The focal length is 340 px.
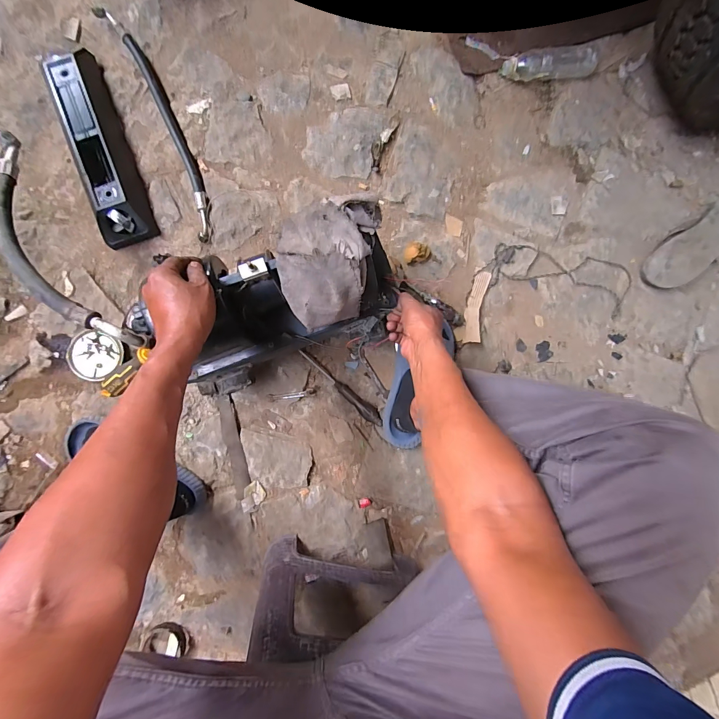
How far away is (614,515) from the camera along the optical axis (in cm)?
28.6

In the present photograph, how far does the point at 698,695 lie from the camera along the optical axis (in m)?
0.784

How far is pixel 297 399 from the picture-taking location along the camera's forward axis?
0.739 metres

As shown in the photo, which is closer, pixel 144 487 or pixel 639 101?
pixel 144 487

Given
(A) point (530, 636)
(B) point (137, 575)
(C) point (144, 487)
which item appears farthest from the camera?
(C) point (144, 487)

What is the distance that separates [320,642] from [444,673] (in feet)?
0.758

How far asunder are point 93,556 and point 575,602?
12.74 inches

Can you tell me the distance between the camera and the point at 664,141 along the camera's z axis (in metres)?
0.765

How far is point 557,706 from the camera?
0.193m

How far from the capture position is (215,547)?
705 millimetres

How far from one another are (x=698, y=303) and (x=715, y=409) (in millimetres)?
243

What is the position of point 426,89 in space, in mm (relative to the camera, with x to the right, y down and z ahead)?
(145, -587, 750)

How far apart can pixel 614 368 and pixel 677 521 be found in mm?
635

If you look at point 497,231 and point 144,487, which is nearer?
point 144,487

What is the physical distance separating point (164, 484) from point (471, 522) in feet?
0.881

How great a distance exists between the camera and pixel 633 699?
17.4cm

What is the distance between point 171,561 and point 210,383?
381mm

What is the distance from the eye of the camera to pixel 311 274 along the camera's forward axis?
44.5cm

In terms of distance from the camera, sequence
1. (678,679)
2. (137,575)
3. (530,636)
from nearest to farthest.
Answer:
(530,636)
(137,575)
(678,679)

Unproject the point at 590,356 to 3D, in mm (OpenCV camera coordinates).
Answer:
(528, -6, 790)

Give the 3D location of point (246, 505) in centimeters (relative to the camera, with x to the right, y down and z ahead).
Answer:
(-23.5, 30.2, 71.6)

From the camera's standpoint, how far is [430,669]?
33.4cm

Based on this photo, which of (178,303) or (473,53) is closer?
(178,303)
